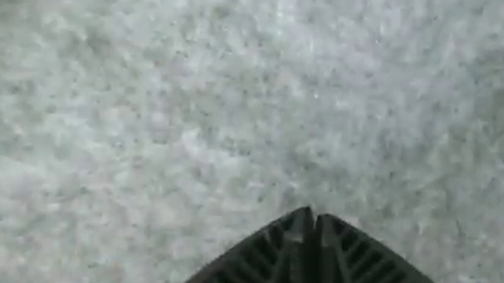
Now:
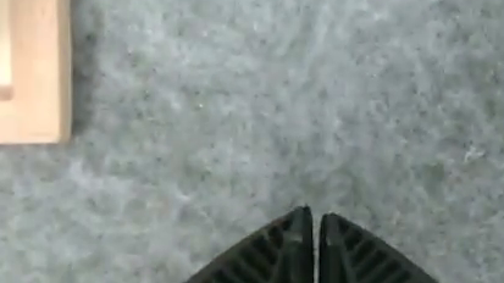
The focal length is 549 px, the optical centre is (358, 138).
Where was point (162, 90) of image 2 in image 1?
[283, 76]
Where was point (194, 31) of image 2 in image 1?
[323, 23]
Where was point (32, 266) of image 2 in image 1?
[132, 222]
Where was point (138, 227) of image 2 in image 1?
[237, 203]
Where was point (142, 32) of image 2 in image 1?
[273, 15]
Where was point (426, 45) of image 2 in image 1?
out of view
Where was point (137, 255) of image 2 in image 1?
[231, 229]
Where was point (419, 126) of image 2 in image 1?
out of view
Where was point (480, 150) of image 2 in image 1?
out of view
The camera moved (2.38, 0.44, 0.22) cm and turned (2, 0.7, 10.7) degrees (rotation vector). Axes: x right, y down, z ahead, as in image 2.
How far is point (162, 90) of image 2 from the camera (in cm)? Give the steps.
Same point in image 1: (283, 76)
Lens distortion: small
Corrected for the turn = (283, 76) rotated by (-2, -0.7, -10.7) degrees = (268, 111)
Disparity in x = 268 − 162 = 106 px
Pixels from centre = 268 − 358 = -90 px
Depth = (focal length × move right − pixels from centre × move ahead) ÷ disparity = (549 × 2.38 − (-90) × 0.22) ÷ 106 = (1306.62 − (-19.8)) ÷ 106 = 1326.42 ÷ 106 = 12.5 cm
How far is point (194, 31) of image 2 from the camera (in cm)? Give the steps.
Same point in image 1: (323, 23)
Lens distortion: small
Corrected for the turn = (323, 23) rotated by (-2, -0.7, -10.7) degrees = (298, 52)
Disparity in x = 298 − 194 = 104 px
Pixels from centre = 298 − 358 = -60 px
Depth = (focal length × move right − pixels from centre × move ahead) ÷ disparity = (549 × 2.38 − (-60) × 0.22) ÷ 104 = (1306.62 − (-13.2)) ÷ 104 = 1319.82 ÷ 104 = 12.7 cm
